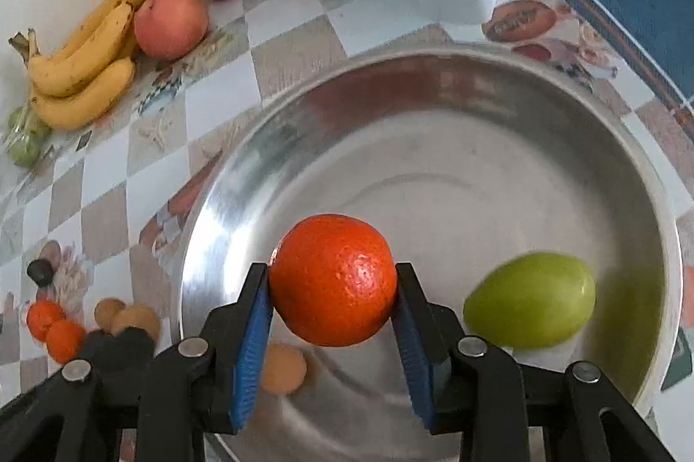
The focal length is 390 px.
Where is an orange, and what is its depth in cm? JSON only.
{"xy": [330, 269], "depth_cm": 9.9}
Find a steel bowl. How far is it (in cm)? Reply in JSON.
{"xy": [475, 157], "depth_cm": 19.0}
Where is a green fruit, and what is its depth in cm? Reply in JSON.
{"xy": [535, 300], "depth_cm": 12.2}
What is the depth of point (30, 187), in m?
0.377
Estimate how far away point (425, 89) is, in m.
0.202
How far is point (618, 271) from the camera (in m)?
0.130
